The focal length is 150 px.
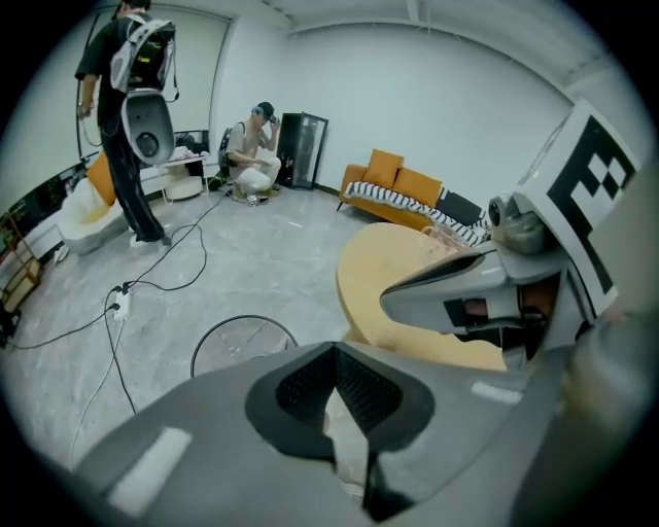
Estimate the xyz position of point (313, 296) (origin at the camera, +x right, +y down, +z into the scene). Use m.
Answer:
(-0.097, 0.153, 0.750)

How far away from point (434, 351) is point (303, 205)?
1761mm

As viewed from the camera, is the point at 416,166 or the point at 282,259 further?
the point at 416,166

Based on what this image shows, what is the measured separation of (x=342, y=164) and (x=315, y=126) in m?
0.641

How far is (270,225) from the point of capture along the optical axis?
1.175 metres

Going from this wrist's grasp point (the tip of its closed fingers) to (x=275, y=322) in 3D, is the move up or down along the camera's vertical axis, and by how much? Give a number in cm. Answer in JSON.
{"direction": "down", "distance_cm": 7.9}

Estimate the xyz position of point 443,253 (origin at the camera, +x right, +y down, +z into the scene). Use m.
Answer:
(0.232, -0.026, 0.289)

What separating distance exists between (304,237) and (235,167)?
1088mm

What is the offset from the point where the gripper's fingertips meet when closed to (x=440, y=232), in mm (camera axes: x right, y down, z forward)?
(241, -132, 208)

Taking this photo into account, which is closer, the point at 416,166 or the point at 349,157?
the point at 416,166

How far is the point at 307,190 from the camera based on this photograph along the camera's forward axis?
7.124ft

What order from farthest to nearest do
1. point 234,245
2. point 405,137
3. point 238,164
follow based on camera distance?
point 405,137
point 238,164
point 234,245

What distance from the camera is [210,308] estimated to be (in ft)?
1.834

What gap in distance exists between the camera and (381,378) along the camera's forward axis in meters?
0.065

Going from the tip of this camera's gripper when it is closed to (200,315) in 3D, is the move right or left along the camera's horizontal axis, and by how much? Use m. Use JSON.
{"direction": "left", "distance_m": 0.565}

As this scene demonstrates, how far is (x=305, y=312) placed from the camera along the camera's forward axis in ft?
2.219

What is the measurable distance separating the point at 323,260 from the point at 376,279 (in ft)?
2.450

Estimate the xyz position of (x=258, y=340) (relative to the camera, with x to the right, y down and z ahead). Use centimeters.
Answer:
(-25.9, 26.0, 48.2)

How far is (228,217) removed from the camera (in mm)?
1142

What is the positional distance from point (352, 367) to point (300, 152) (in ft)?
7.982

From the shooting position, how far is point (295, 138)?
1.699 metres

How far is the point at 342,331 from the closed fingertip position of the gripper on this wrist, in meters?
0.585

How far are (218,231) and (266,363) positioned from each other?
1250mm

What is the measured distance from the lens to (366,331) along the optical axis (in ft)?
0.574

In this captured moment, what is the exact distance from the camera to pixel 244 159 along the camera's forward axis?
1199 mm

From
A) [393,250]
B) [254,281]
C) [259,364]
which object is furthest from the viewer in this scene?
[254,281]

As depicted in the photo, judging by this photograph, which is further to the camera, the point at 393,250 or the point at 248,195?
the point at 248,195
